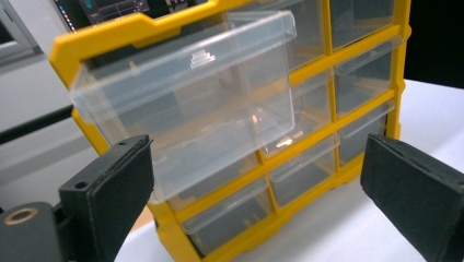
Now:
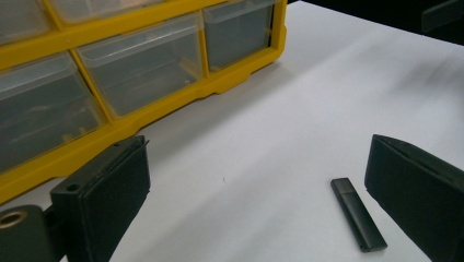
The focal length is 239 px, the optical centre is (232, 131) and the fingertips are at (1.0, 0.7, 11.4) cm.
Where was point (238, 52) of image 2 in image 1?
[359, 148]
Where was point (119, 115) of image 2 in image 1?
[280, 206]
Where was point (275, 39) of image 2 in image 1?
[390, 132]
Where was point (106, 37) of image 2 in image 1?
[284, 163]
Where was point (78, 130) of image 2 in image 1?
[256, 219]
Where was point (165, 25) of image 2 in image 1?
[316, 147]
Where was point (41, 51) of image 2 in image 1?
[253, 178]
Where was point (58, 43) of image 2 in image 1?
[261, 171]
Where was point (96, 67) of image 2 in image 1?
[279, 182]
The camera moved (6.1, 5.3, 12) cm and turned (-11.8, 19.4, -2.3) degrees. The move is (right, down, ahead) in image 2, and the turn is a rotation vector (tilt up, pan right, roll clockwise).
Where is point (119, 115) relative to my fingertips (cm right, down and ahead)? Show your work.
In image 1: (280, 206)
Lens distortion: small
Corrected for the turn = (280, 206) rotated by (11.8, -19.4, 2.3) degrees = (196, 154)
Shift in x = 196 - 119 = 77 px
Pixels from centre = 196 - 232 = -36 px
Depth = (focal length · move right - pixels from centre · move ahead) / shift = (239 · 6.1 - (-36) · 12) / 77 = (1457.9 - (-432)) / 77 = 1889.9 / 77 = 24.5 cm
Right of the camera = (x - centre x) · depth / focal length = (119 - 232) · 24.5 / 239 = -11.6 cm
Down from the camera = (y - centre y) · depth / focal length = (115 - 131) · 24.5 / 239 = -1.6 cm
Offset = (right, down, depth) - fingertips = (-11.6, -1.6, 24.5) - (1.0, 0.7, 11.4) = (-12.6, -2.3, 13.1) cm
Between the fingers? no
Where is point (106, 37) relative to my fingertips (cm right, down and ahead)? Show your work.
In image 1: (284, 163)
Lens distortion: small
Corrected for the turn = (284, 163) rotated by (11.8, -19.4, 2.3) degrees = (201, 113)
Shift in x = 201 - 106 = 95 px
Pixels from centre = 201 - 232 = -31 px
Depth = (focal length · move right - pixels from centre · move ahead) / shift = (239 · 6.1 - (-31) · 12) / 95 = (1457.9 - (-372)) / 95 = 1829.9 / 95 = 19.3 cm
Right of the camera ≈ -10.3 cm
Down from the camera ≈ -7.7 cm
Offset = (right, down, depth) - fingertips = (-10.3, -7.7, 19.3) - (1.0, 0.7, 11.4) = (-11.3, -8.4, 7.9) cm
Between the fingers? no
